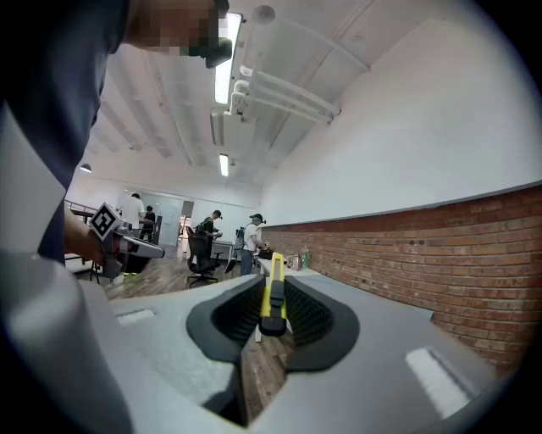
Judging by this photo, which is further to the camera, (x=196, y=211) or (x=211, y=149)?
(x=196, y=211)

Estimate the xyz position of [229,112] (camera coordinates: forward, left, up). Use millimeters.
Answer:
(1485, 628, 1450)

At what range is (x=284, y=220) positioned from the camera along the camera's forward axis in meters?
2.418

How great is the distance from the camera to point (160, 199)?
13.089 ft

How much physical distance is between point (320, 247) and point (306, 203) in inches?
24.43

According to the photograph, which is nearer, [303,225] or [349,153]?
[349,153]

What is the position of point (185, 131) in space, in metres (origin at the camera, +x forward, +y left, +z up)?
(2.379, 2.095, 1.966)

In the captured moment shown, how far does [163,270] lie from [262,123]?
370.0 cm

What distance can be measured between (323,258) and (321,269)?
139 millimetres

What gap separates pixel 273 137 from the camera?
2.394 metres

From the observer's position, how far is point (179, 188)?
153.75 inches

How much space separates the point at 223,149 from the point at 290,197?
2.051 meters

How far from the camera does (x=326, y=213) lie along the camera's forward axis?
135.8 centimetres

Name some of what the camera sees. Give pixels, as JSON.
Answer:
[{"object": "slim yellow-and-black plastic utility knife", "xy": [273, 301]}]

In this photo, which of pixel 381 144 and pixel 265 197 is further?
pixel 265 197

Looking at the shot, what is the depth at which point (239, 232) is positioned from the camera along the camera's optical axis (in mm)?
2231

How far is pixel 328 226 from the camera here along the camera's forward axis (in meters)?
1.487

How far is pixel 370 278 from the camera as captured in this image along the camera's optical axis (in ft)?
2.799
